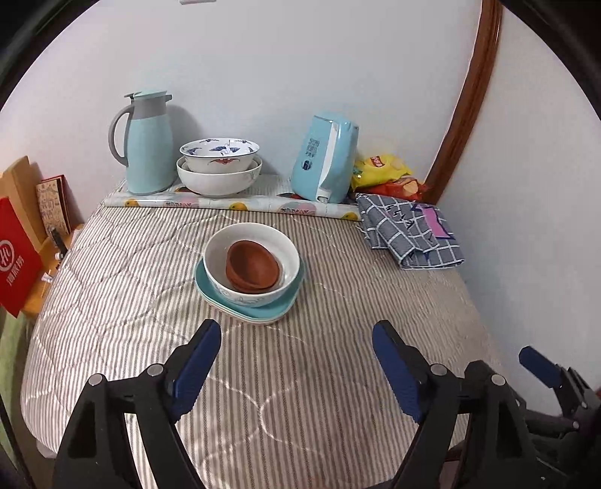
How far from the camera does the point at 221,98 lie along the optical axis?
17.31 inches

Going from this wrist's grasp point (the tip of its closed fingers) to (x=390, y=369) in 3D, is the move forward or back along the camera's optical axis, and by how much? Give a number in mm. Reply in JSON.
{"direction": "back", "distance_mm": 41}

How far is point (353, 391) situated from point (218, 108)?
64.1cm

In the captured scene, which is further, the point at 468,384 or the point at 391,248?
the point at 391,248

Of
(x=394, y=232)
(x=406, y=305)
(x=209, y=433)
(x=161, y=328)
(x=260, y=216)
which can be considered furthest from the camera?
(x=260, y=216)

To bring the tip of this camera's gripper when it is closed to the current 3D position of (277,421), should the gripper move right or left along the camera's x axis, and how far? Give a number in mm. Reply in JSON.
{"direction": "left", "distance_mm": 23}

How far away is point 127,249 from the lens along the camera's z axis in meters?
0.33

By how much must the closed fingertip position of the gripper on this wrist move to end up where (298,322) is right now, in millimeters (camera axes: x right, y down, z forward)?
(3, 52, 188)

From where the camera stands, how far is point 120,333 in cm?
23.9

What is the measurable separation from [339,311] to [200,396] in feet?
0.77

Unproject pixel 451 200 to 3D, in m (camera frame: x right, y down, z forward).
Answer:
(0.519, -0.203, 0.629)

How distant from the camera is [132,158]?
37.1 cm

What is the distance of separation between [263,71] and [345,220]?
42.1 cm

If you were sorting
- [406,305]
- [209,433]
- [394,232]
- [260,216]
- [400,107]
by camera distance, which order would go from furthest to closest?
[400,107]
[260,216]
[394,232]
[406,305]
[209,433]

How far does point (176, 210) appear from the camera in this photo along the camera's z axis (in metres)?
0.43

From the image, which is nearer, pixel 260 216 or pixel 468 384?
pixel 468 384

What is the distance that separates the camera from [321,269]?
396 millimetres

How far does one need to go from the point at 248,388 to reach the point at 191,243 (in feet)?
0.86

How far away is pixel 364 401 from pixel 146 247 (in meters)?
0.42

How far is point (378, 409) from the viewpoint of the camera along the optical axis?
0.25 meters

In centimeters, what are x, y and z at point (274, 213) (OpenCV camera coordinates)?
(-4.8, -10.2, 48.0)

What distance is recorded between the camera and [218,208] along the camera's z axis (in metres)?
0.45

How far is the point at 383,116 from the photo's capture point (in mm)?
524

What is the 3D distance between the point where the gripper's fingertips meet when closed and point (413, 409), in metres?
0.08

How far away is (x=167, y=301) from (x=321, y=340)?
0.23m

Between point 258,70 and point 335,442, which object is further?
point 258,70

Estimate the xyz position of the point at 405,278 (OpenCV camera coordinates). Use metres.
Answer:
(0.220, 0.034, 0.428)
